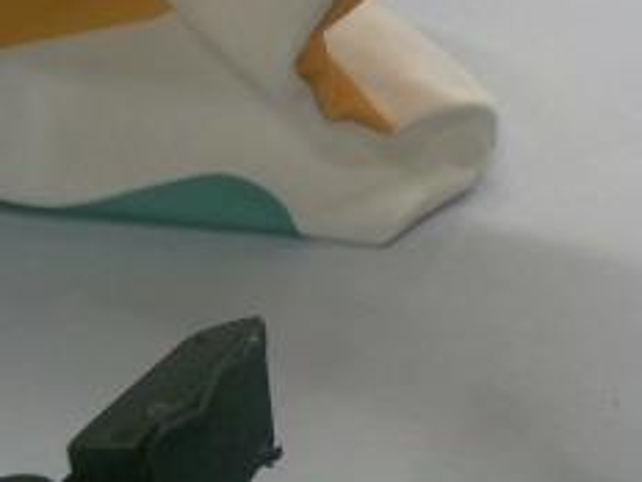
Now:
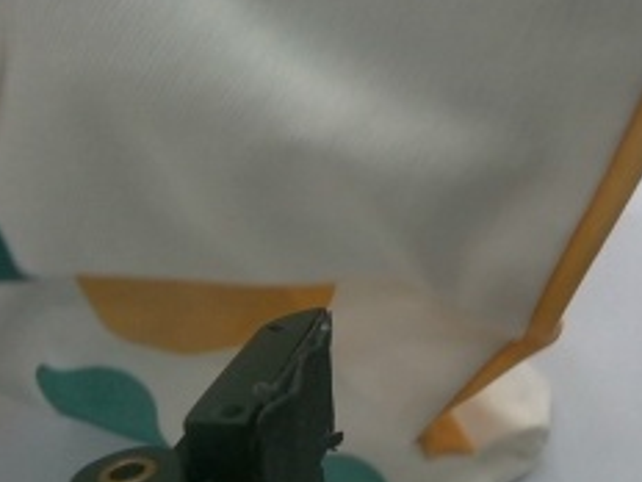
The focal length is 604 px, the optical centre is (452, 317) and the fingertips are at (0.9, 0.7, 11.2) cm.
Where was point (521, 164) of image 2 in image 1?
out of view
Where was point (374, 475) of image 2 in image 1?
[268, 199]
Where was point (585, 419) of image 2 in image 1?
[540, 131]
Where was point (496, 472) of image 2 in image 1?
[430, 184]
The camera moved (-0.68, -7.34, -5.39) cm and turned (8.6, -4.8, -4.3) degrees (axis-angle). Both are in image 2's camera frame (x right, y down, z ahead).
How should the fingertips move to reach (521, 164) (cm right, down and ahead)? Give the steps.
In image 1: out of view, so can't triangulate
Depth by eye ≈ 12.5 cm
Right of the camera = (x − centre x) × depth / focal length = (521 − 452) × 12.5 / 604 = 1.4 cm
Down from the camera = (y − centre y) × depth / focal length = (164 − 317) × 12.5 / 604 = -3.2 cm
Offset = (right, down, depth) − fingertips = (1.4, -3.2, 12.5) − (0.9, 0.7, 11.2) = (0.5, -3.9, 1.3) cm
Between the fingers? no
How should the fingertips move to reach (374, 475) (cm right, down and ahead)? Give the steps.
In image 1: (268, 199)
Lens distortion: small
Corrected for the turn = (268, 199) rotated by (-8.6, 4.8, 4.3) degrees = (331, 282)
Shift in y = 282 − 475 = -193 px
Pixels from centre = 282 − 317 = -35 px
Depth = (focal length × move down − pixels from centre × move ahead) / shift = (604 × (-7.34) − (-35) × (-5.39)) / (-193) = (-4433.36 − 188.65) / (-193) = -4622.01 / (-193) = 23.9 cm
Right of the camera = (x − centre x) × depth / focal length = (374 − 452) × 23.9 / 604 = -3.1 cm
Down from the camera = (y − centre y) × depth / focal length = (475 − 317) × 23.9 / 604 = 6.3 cm
Offset = (right, down, depth) − fingertips = (-3.1, 6.3, 23.9) − (0.9, 0.7, 11.2) = (-4.0, 5.6, 12.7) cm
Between the fingers? no
